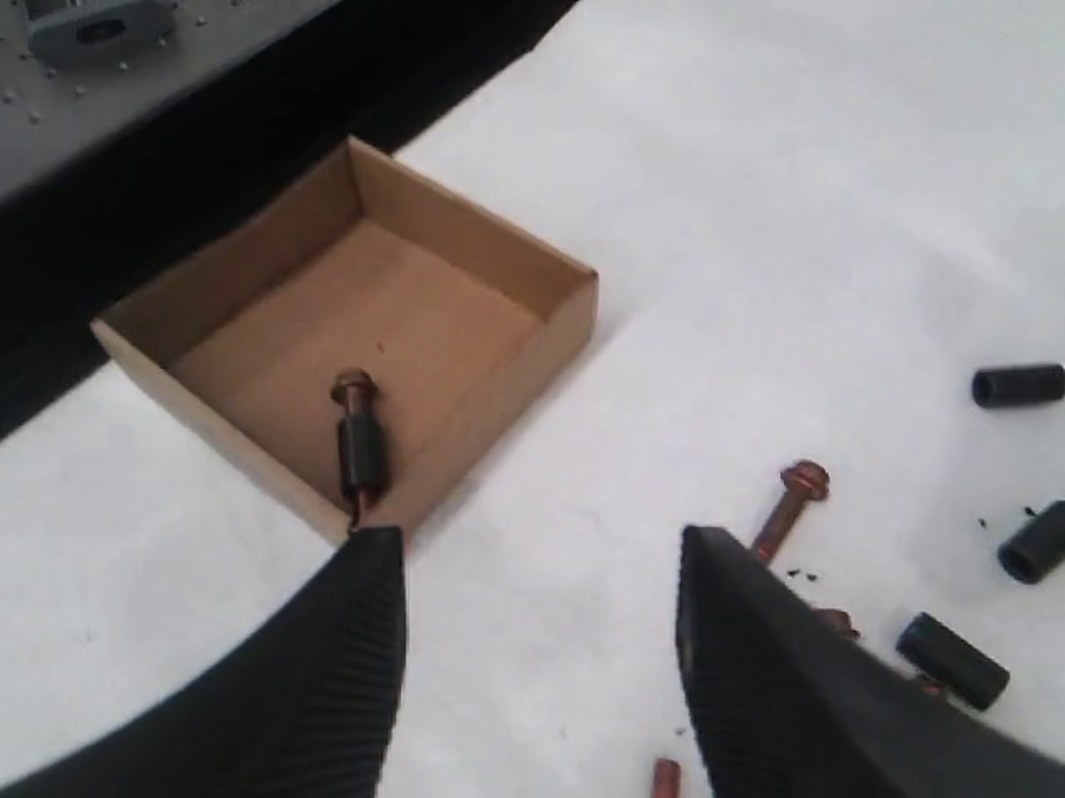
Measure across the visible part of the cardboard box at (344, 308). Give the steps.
Actual size ≈ 15.1 cm
Opposite edges: (251, 222), (491, 444)
Size in pixels = √((491 − 251)² + (444 − 222)²) = 327 px
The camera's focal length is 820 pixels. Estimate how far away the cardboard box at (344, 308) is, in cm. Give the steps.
Depth = focal length × actual size ÷ size in pixels = 820 × 15.1 ÷ 327 = 37.9 cm
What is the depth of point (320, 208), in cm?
40.1
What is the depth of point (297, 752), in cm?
7.0
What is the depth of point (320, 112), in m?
0.479
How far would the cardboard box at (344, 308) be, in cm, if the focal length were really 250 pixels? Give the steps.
Depth = focal length × actual size ÷ size in pixels = 250 × 15.1 ÷ 327 = 11.5 cm
